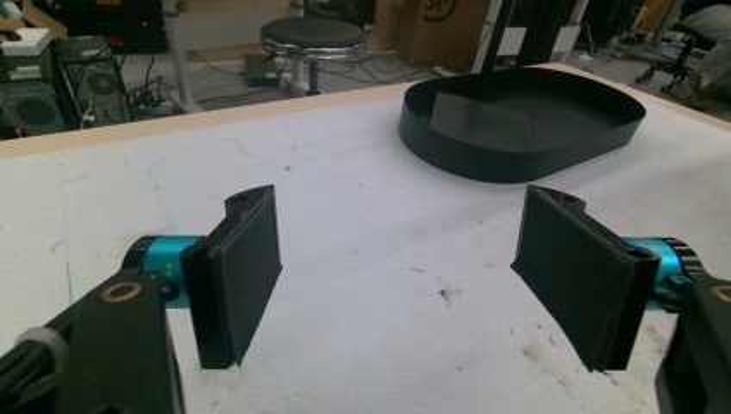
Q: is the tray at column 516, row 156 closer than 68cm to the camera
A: yes
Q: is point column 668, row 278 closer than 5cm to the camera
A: no
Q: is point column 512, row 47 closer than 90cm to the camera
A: no
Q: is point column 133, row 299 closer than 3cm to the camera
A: no
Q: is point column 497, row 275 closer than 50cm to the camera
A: yes
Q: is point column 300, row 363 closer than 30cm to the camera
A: yes
